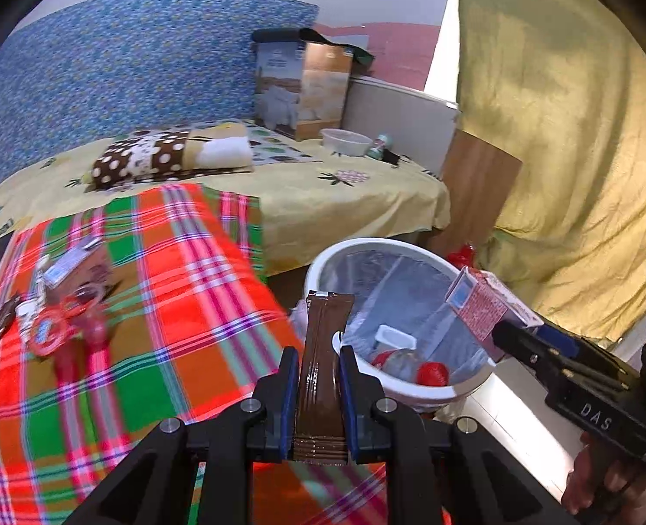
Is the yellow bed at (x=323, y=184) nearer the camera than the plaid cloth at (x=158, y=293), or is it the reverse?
the plaid cloth

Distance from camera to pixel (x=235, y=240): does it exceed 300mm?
yes

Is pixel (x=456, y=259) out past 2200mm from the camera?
no

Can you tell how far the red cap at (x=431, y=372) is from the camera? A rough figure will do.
217mm

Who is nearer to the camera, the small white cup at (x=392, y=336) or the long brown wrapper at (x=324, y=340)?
the long brown wrapper

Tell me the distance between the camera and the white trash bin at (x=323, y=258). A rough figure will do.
314mm

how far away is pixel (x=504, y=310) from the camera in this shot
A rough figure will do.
147mm

